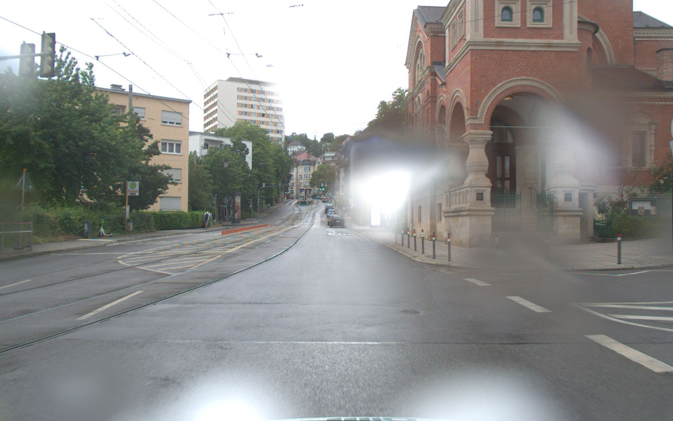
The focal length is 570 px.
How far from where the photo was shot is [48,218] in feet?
90.8

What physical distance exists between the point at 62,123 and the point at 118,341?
102 feet

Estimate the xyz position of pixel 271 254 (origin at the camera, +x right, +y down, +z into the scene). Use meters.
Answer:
(-2.45, 1.58, 19.63)

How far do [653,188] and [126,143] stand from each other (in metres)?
31.9

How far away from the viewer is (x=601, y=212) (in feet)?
86.7

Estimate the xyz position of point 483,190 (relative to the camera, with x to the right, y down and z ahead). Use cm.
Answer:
(576, -65, 2295)

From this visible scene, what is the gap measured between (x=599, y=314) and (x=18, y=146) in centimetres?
3762

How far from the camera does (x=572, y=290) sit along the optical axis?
10.3m

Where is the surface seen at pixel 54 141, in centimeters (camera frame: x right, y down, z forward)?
(-1848, -397, 3632)

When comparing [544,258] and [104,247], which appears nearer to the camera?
[544,258]

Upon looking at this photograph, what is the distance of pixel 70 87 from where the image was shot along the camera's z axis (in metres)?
34.4

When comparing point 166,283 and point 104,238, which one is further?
point 104,238

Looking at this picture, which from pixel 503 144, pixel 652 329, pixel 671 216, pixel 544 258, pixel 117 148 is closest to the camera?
pixel 652 329

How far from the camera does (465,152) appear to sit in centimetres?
2694

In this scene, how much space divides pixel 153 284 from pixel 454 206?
1690cm

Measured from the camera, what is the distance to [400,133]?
5098cm

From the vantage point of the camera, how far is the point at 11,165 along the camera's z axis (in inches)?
1388

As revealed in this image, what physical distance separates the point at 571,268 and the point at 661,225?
30.1 feet

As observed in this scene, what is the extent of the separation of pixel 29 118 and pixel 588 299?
32.0 meters

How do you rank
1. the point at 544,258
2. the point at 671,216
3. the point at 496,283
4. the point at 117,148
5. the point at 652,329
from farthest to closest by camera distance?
1. the point at 117,148
2. the point at 671,216
3. the point at 544,258
4. the point at 496,283
5. the point at 652,329

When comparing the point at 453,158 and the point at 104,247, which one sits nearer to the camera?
the point at 104,247

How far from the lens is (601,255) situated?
16247 millimetres

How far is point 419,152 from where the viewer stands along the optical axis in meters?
36.0
